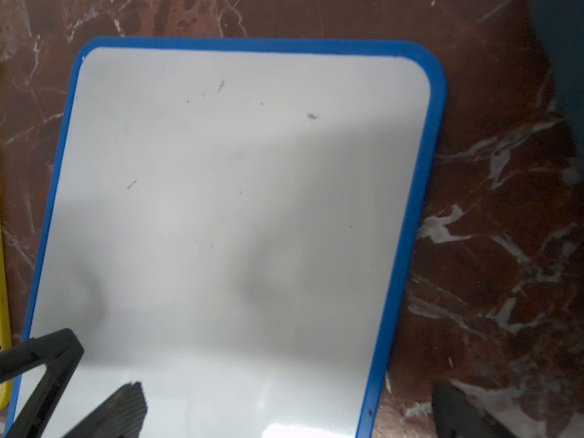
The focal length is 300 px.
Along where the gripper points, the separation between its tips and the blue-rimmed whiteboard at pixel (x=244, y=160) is 3.2 in.
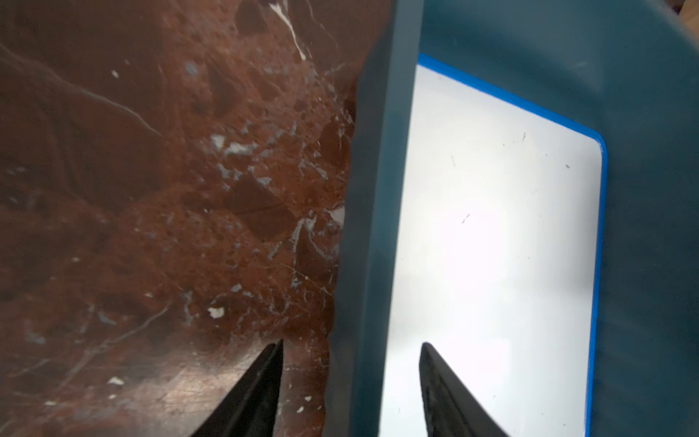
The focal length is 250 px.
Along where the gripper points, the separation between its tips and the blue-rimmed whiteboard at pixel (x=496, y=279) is 2.1 in.
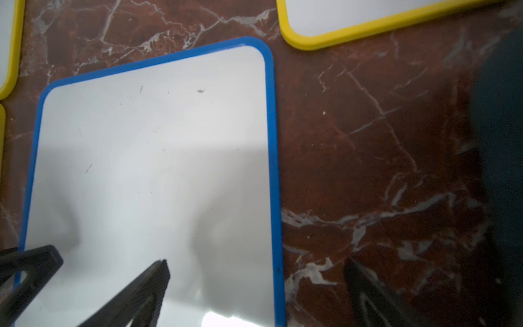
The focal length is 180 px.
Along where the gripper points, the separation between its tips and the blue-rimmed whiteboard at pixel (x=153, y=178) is 2.0 in.
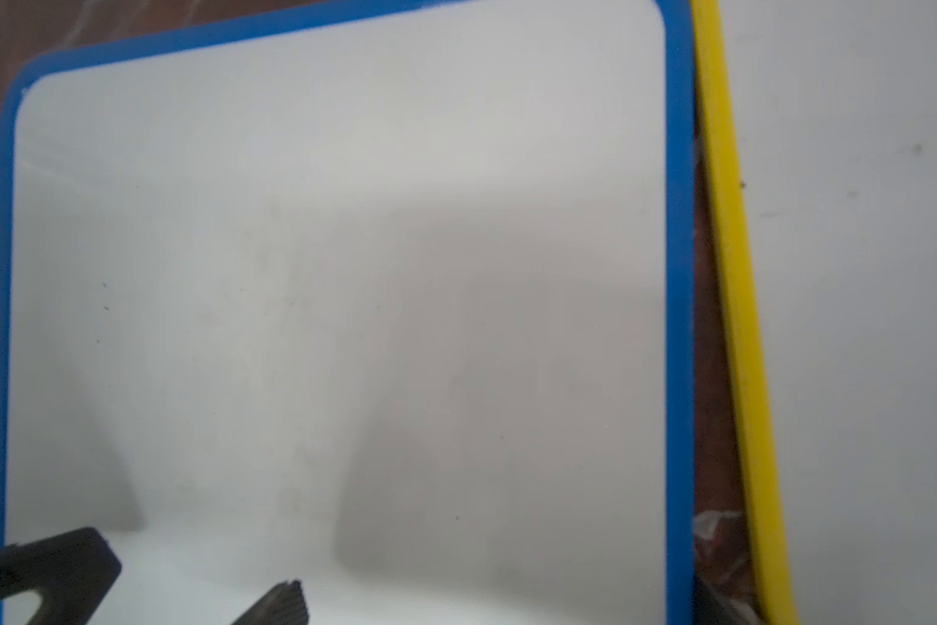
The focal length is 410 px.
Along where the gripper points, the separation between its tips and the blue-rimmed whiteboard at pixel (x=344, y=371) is 1.6 in.
